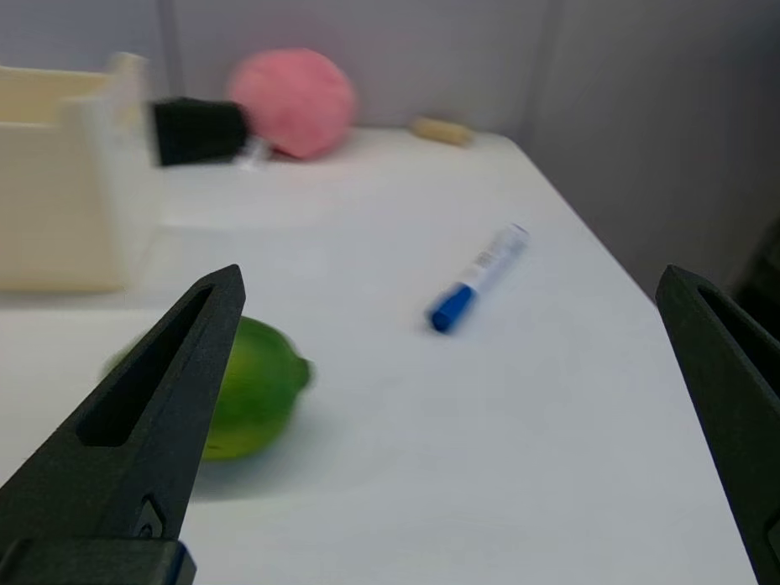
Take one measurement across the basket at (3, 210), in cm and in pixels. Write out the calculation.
Physical size: about 13.9 cm
Edges: (5, 291), (11, 67)
Apparent size = sqrt((11 - 5)^2 + (291 - 67)^2) = 224 px
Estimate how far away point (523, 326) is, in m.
0.350
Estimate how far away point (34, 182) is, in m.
0.288
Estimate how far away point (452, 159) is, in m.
0.577
